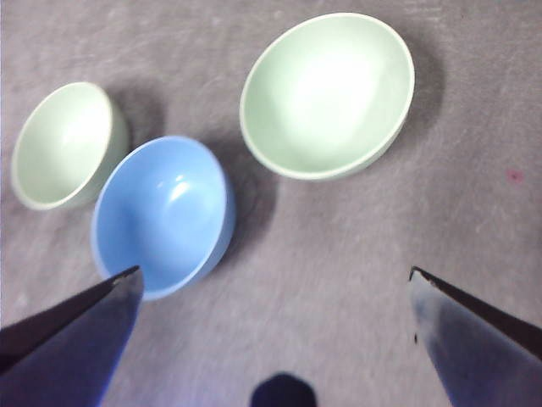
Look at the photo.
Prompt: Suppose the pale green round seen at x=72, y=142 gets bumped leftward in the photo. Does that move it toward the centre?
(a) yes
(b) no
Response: (b) no

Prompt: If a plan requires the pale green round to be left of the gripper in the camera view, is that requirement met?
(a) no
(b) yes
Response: (b) yes

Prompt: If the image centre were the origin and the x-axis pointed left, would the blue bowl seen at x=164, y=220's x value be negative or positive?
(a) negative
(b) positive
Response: (b) positive

